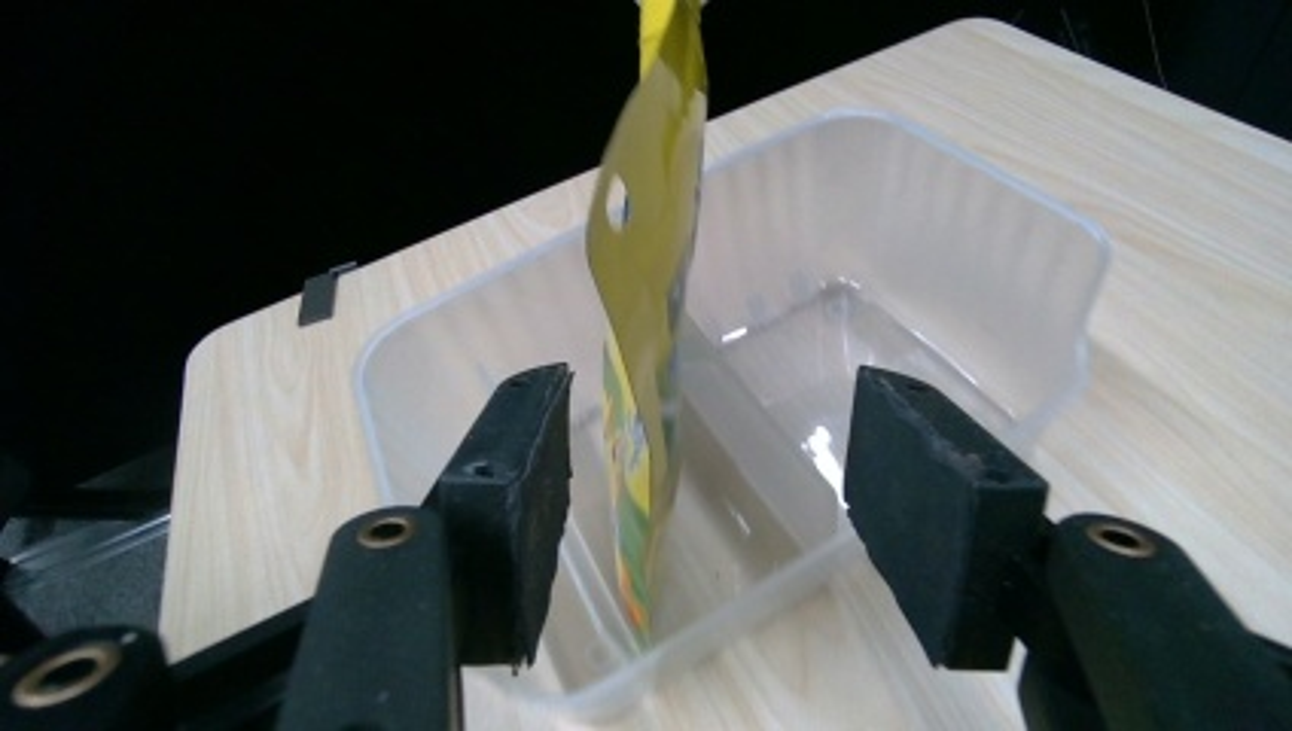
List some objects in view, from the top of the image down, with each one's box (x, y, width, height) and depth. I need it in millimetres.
1. clear plastic container: [357, 113, 752, 606], 322 mm
2. black tape piece: [299, 262, 58, 64], 419 mm

